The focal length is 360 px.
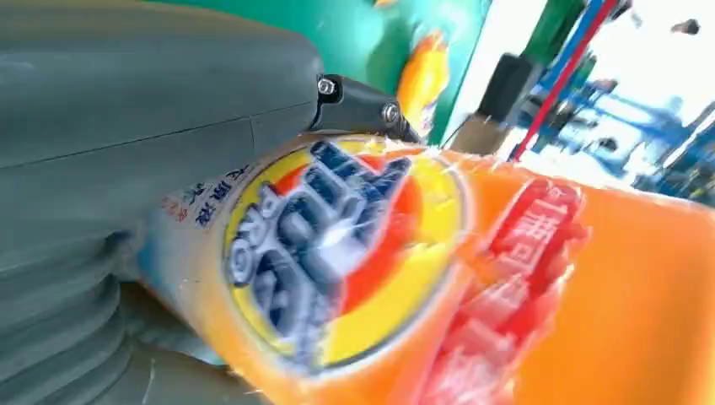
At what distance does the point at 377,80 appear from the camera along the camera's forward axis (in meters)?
0.53
